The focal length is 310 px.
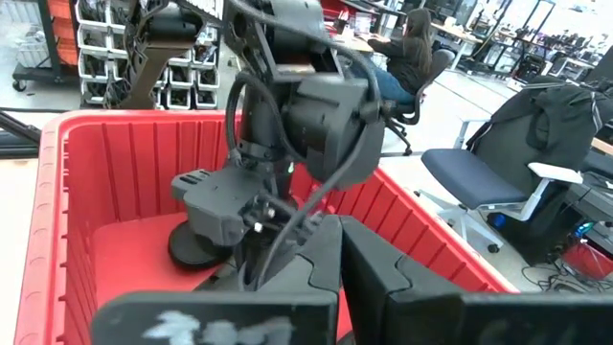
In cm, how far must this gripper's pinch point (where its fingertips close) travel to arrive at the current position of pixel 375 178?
40.0

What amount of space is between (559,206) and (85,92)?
309.8 cm

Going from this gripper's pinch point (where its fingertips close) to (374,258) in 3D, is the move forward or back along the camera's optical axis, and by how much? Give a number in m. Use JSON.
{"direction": "back", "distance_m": 0.037}

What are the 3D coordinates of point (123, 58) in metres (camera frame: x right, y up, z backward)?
(-1.222, 0.764, -2.030)

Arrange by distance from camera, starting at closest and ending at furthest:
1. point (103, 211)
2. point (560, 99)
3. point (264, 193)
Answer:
point (264, 193)
point (103, 211)
point (560, 99)

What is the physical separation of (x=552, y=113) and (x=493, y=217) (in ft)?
3.563

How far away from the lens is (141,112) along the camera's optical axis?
44.4cm

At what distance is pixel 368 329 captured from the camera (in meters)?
0.071

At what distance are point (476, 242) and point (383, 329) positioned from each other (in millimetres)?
2646

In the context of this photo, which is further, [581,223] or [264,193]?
[581,223]

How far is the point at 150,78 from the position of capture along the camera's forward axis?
499mm

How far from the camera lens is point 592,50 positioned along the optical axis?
469.4 centimetres

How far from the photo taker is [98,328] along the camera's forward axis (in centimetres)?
3.6

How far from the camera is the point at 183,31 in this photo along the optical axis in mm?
433

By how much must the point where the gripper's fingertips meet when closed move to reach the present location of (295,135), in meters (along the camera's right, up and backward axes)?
(-0.020, 0.048, -0.130)

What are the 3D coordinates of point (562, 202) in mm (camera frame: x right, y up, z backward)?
(1548, -171, -1861)

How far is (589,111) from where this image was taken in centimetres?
145.9

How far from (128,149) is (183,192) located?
212mm

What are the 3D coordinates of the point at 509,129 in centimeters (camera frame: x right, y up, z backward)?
(116.3, 25.8, -177.5)

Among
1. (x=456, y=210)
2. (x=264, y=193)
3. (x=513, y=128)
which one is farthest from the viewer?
(x=456, y=210)

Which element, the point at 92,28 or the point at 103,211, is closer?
the point at 103,211

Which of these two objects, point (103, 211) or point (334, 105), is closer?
point (334, 105)

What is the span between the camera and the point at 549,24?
506.1cm

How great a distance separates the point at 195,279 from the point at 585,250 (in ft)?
8.746

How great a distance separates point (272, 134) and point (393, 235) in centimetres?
29.3

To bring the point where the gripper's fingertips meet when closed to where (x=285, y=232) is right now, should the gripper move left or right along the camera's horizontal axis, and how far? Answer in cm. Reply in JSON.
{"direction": "left", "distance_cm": 3.0}

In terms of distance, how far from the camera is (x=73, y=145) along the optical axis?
392 mm
